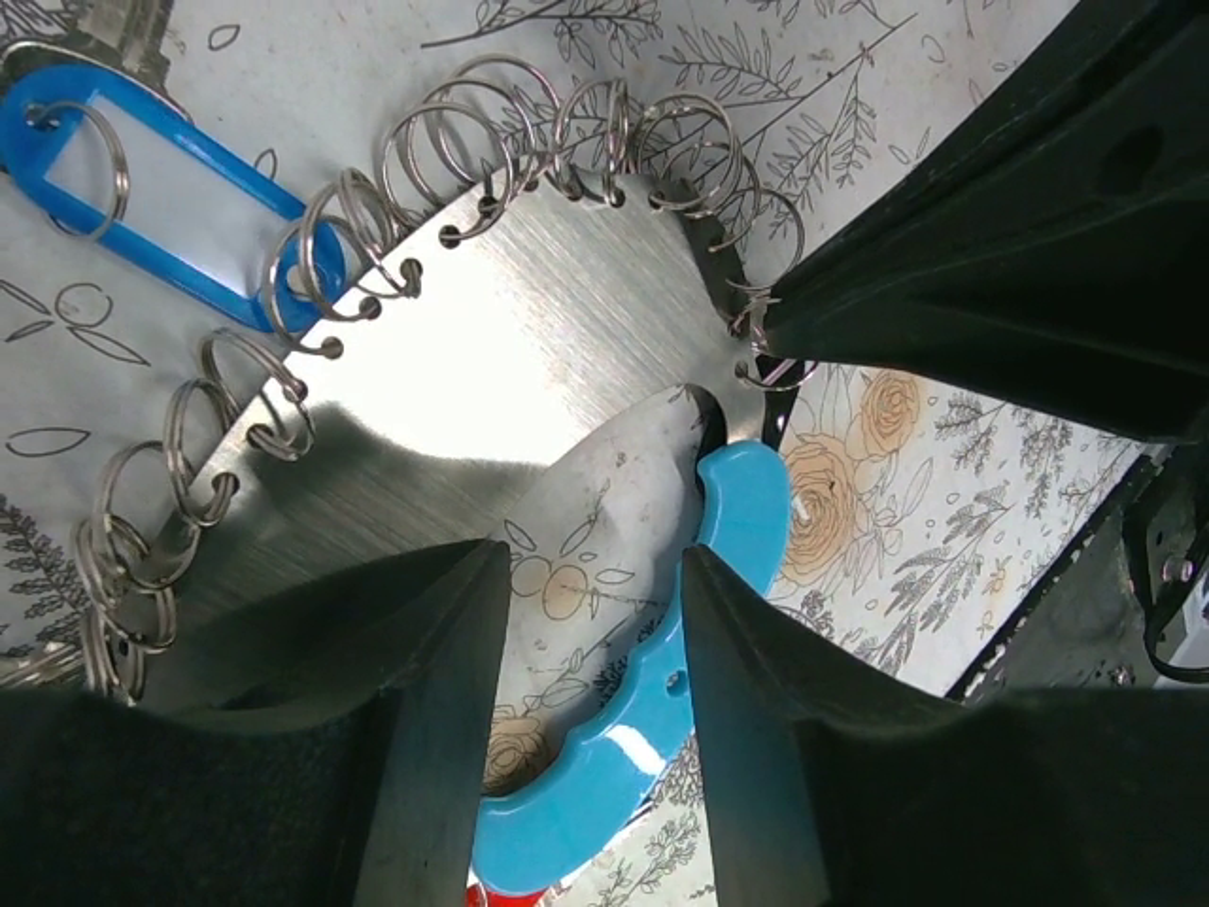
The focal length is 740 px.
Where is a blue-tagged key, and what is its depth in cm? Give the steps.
Pixel: (203, 218)
Edge pixels: (115, 250), (185, 121)
Size in pixels = sqrt((185 - 115)**2 + (250 - 121)**2) = 147 px
Physical size ~ 2.2 cm
Distance from the camera = focal length * physical size / size in pixels = 740 * 2.2 / 147 = 11.1 cm
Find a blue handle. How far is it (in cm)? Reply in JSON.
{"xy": [539, 832], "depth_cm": 16.0}
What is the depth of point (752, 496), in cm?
17.5
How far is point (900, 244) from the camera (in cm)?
12.6
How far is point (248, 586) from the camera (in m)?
0.13
